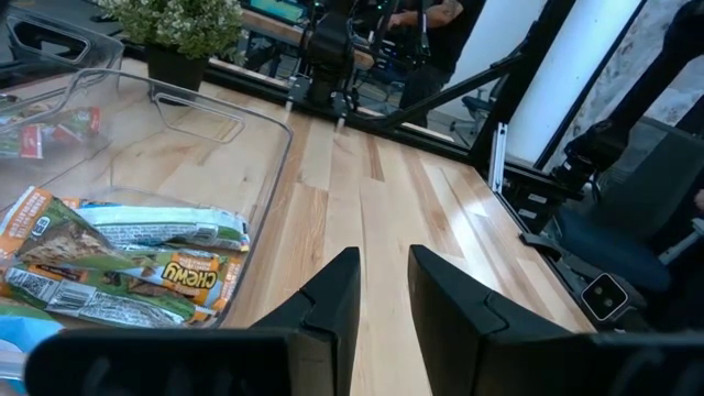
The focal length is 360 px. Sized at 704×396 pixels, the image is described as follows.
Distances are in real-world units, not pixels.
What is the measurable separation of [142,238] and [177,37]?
32.0 cm

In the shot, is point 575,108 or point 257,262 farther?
point 575,108

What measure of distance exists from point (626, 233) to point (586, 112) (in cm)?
129.6

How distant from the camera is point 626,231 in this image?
2.045m

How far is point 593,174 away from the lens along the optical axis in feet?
2.669

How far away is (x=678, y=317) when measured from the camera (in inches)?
69.51

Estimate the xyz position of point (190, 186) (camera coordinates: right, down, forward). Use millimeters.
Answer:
(-182, -17, 392)

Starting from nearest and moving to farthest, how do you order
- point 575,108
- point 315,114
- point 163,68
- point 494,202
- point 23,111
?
point 23,111 → point 163,68 → point 494,202 → point 315,114 → point 575,108

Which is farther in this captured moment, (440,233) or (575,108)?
(575,108)

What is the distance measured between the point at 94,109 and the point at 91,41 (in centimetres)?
17.8

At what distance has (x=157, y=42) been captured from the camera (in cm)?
45.6

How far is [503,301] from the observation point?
0.070 m

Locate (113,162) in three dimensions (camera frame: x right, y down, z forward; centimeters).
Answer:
(-26.2, -4.3, 38.3)

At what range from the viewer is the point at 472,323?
0.203ft

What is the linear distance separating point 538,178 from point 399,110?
0.359 m

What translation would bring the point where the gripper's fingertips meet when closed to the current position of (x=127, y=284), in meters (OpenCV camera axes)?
(-0.156, 0.034, 0.117)

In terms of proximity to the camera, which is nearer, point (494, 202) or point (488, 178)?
point (494, 202)

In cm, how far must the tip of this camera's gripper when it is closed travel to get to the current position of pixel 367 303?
23.0

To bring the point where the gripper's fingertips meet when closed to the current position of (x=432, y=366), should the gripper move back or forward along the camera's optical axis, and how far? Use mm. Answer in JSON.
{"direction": "back", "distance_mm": 27}

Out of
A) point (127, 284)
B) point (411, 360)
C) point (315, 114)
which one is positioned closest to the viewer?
point (127, 284)

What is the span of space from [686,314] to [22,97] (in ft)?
8.232

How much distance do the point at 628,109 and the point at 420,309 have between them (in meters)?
0.856

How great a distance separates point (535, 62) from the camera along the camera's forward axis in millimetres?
712

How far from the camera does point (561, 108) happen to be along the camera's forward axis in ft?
10.257

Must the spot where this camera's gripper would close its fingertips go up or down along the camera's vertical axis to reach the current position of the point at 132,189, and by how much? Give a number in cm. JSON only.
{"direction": "up", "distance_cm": 3.1}

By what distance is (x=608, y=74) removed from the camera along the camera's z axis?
2782 mm

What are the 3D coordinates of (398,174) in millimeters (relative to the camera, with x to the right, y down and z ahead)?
(76, -48, 621)
